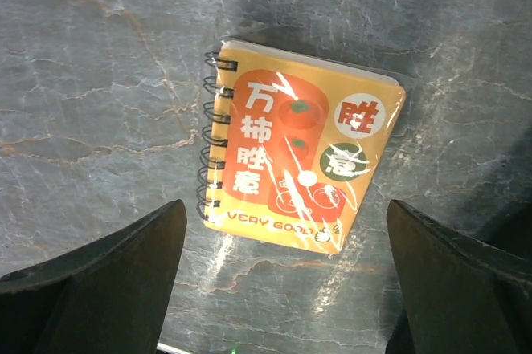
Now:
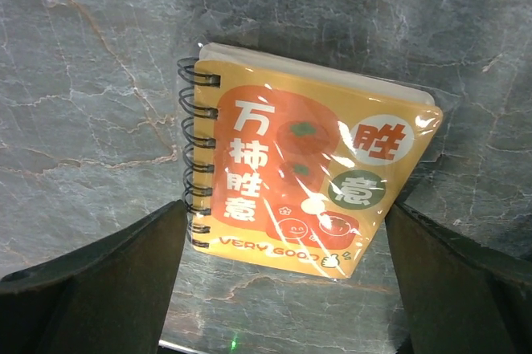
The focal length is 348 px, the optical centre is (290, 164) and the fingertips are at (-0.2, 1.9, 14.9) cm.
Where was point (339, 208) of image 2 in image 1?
[329, 180]
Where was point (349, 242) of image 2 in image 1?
[339, 214]
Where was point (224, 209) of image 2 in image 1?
[233, 182]
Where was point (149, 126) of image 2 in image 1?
[173, 113]
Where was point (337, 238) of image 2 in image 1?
[328, 211]
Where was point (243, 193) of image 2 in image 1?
[250, 166]
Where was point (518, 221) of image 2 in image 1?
[477, 190]
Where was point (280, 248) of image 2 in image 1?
[279, 222]
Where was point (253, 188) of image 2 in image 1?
[258, 161]
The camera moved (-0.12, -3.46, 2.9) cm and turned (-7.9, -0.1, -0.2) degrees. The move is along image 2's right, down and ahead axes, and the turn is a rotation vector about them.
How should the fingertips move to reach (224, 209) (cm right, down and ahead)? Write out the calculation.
Same point in image 1: (233, 182)
Lens distortion: small
Without the rotation = (233, 182) rotated by (7.9, 0.1, 0.2) degrees = (234, 134)
Shift in y = 134 − 209 = -75 px
Pixels from centre = 134 − 164 = -30 px
Depth = (focal length × move down − pixels from centre × move ahead) ÷ shift = (348 × (-3.46) − (-30) × 2.9) ÷ (-75) = (-1204.08 − (-87)) ÷ (-75) = -1117.08 ÷ (-75) = 14.9 cm
Right of the camera = (x − centre x) × depth ÷ focal length = (224 − 290) × 14.9 ÷ 348 = -2.8 cm
Down from the camera = (y − centre y) × depth ÷ focal length = (209 − 164) × 14.9 ÷ 348 = 1.9 cm
From the fingertips = (right, down, depth) − fingertips = (-2.8, 1.9, 14.9) − (-0.2, 1.9, 14.9) = (-2.6, 0.0, 0.0) cm
Is that point where the fingertips would close? maybe
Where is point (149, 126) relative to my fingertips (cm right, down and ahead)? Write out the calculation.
Same point in image 1: (173, 113)
Lens distortion: small
Without the rotation = (173, 113) rotated by (7.9, 0.1, 0.2) degrees = (170, 62)
Shift in y = 62 − 126 = -64 px
Pixels from centre = 62 − 164 = -102 px
Depth = (focal length × move down − pixels from centre × move ahead) ÷ shift = (348 × (-3.46) − (-102) × 2.9) ÷ (-64) = (-1204.08 − (-295.8)) ÷ (-64) = -908.28 ÷ (-64) = 14.2 cm
Right of the camera = (x − centre x) × depth ÷ focal length = (149 − 290) × 14.2 ÷ 348 = -5.8 cm
Down from the camera = (y − centre y) × depth ÷ focal length = (126 − 164) × 14.2 ÷ 348 = -1.6 cm
From the fingertips = (right, down, depth) − fingertips = (-5.8, -1.6, 14.2) − (-0.2, 1.9, 14.9) = (-5.6, -3.5, -0.7) cm
Is that point where the fingertips would close? no
